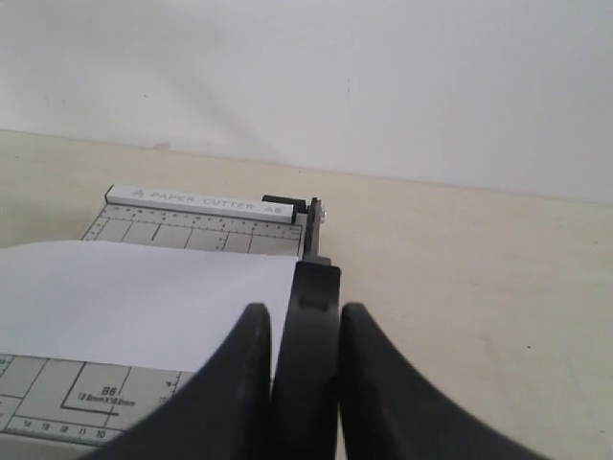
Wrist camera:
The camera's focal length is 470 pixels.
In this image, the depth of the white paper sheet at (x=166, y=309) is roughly 0.324 m.
